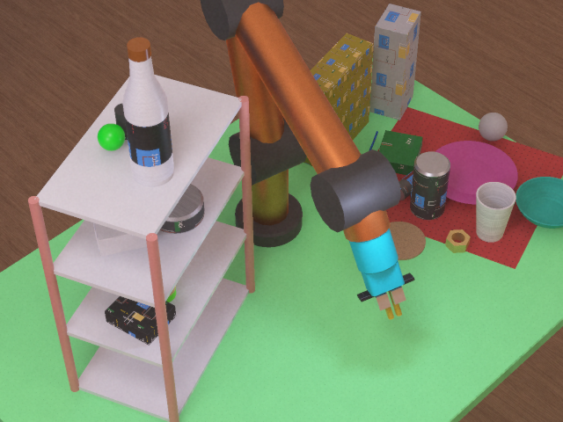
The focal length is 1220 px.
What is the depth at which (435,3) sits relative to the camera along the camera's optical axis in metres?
4.248

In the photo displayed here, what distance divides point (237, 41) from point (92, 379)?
609 mm

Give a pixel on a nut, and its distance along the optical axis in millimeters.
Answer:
(459, 236), 2244 millimeters

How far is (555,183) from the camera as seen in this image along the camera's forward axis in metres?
2.313

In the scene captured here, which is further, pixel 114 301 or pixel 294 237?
pixel 294 237

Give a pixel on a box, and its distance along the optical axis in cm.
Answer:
(136, 318), 189.6 cm

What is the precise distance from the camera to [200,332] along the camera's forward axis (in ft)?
6.878

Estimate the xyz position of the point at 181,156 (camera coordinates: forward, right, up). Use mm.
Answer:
(1761, -144, 79)

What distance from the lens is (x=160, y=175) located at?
1.706 meters

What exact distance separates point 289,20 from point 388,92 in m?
1.808

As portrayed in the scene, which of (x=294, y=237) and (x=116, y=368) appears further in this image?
(x=294, y=237)

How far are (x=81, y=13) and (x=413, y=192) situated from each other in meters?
2.269

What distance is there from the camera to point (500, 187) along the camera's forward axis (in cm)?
222.0

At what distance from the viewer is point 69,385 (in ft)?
6.609

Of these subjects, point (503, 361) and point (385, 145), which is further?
point (385, 145)

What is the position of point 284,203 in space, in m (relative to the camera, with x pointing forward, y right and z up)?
(2.213, 0.006, 0.014)

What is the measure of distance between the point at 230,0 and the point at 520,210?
0.697m

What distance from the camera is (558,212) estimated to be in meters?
2.293

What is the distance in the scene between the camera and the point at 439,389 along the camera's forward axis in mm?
2021
